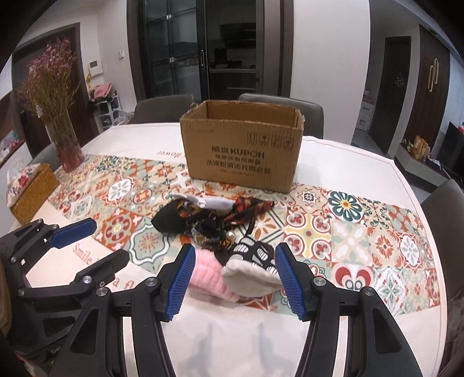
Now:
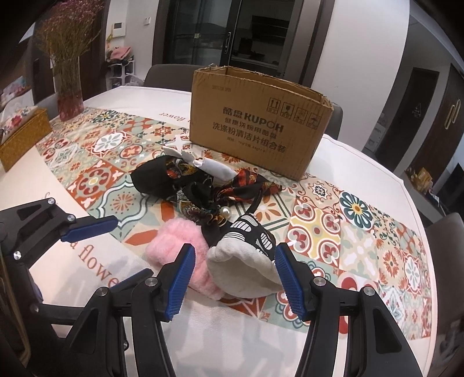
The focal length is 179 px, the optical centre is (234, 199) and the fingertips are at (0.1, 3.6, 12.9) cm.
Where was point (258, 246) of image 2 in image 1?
[254, 260]
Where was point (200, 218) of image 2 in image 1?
[212, 245]
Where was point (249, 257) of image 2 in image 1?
[247, 269]
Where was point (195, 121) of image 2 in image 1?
[191, 161]
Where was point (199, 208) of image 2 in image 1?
[210, 239]
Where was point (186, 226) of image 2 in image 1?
[203, 254]
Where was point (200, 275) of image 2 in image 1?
[220, 286]
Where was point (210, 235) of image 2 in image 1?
[221, 257]
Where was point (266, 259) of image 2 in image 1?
[261, 269]
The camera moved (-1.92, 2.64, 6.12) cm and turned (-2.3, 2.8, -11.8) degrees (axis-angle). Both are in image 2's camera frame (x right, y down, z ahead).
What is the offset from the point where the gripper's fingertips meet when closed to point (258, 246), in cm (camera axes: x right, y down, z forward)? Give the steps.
Same point in image 1: (254, 260)
Lens distortion: small
With the camera's turn undone = (254, 260) rotated by (2.3, -2.8, 11.8) degrees = (233, 254)
Parallax in x = 233 - 258 = -25 px
Pixels from centre = 233 - 234 = -1 px
Depth = (focal length * move right - pixels from centre * move ahead) / parallax = (179 * (-1.92) - (-1) * 6.12) / (-25) = (-343.68 - (-6.12)) / (-25) = -337.56 / (-25) = 13.5 cm
Right of the camera = (x - centre x) * depth / focal length = (258 - 234) * 13.5 / 179 = 1.8 cm
Down from the camera = (y - centre y) * depth / focal length = (246 - 199) * 13.5 / 179 = 3.5 cm
Offset = (right, down, depth) - fingertips = (1.8, 3.5, 13.5) - (0.1, 3.6, 12.9) = (1.7, -0.1, 0.6) cm
Between the fingers? maybe
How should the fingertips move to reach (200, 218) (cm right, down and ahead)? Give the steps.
Same point in image 1: (212, 245)
Lens distortion: too large to triangulate
Depth: about 18.0 cm
Right of the camera = (x - centre x) * depth / focal length = (200 - 234) * 18.0 / 179 = -3.4 cm
Down from the camera = (y - centre y) * depth / focal length = (218 - 199) * 18.0 / 179 = 1.9 cm
Offset = (right, down, depth) - fingertips = (-3.4, 1.9, 18.0) - (0.1, 3.6, 12.9) = (-3.5, -1.7, 5.1) cm
Between the fingers? no
